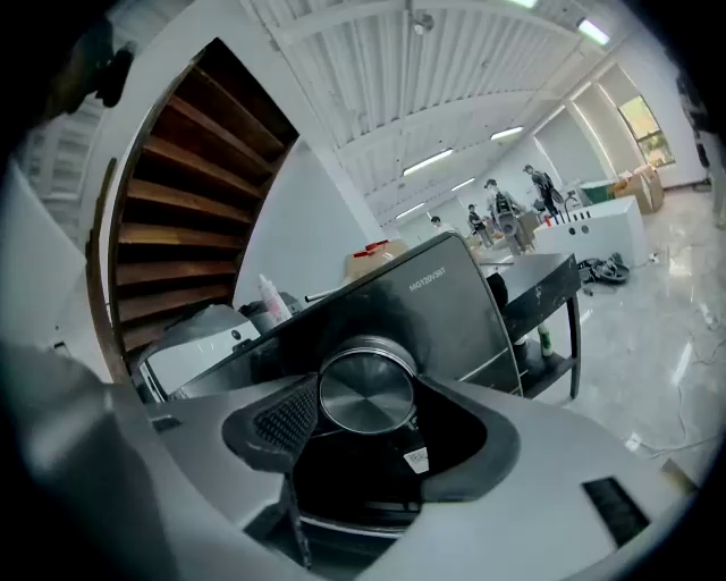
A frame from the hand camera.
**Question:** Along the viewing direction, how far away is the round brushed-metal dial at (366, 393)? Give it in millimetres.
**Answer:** 105

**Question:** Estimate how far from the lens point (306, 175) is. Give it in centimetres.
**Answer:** 150.5

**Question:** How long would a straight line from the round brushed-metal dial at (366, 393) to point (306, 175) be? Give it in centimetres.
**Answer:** 196.9

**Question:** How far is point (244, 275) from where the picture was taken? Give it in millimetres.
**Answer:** 1647

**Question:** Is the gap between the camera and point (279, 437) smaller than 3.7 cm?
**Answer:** no

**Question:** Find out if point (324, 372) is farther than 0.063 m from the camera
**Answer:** yes

